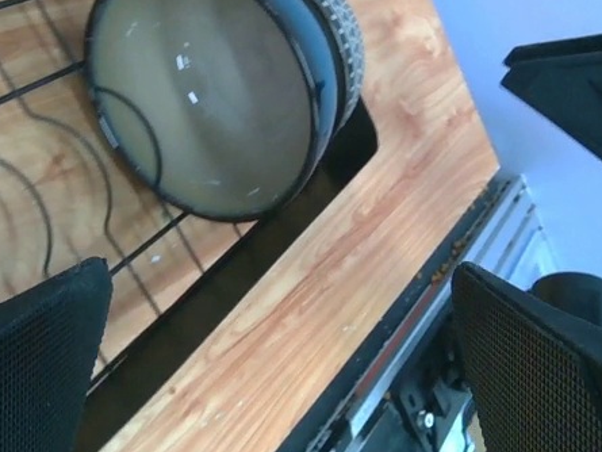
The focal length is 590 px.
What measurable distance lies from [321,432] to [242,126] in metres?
0.224

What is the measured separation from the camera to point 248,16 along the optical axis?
0.757ft

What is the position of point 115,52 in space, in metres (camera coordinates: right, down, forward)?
(-0.088, -0.082, 0.269)

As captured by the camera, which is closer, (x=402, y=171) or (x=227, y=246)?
(x=227, y=246)

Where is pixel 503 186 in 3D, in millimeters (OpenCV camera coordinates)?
(244, -49, 709)

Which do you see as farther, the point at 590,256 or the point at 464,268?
the point at 590,256

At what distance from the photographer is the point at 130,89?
0.930ft

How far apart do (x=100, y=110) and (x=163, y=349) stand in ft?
0.412

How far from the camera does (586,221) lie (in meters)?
0.733

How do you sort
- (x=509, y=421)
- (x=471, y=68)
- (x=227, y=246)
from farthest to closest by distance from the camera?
(x=471, y=68), (x=227, y=246), (x=509, y=421)

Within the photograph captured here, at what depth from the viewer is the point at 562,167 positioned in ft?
2.344

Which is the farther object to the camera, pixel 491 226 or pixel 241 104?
pixel 491 226

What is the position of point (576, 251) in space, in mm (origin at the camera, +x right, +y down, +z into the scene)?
(352, 31, 757)

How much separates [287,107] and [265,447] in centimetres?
20.8

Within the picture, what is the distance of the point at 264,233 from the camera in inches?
14.74

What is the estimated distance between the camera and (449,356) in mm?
503

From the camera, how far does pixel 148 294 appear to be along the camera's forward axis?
1.007 ft

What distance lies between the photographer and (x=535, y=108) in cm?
26.7

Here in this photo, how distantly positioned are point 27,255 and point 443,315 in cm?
36.0

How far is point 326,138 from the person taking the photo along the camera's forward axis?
247mm

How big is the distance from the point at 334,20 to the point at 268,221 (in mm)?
146

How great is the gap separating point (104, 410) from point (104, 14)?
0.183m

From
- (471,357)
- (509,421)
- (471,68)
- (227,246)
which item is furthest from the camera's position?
(471,68)
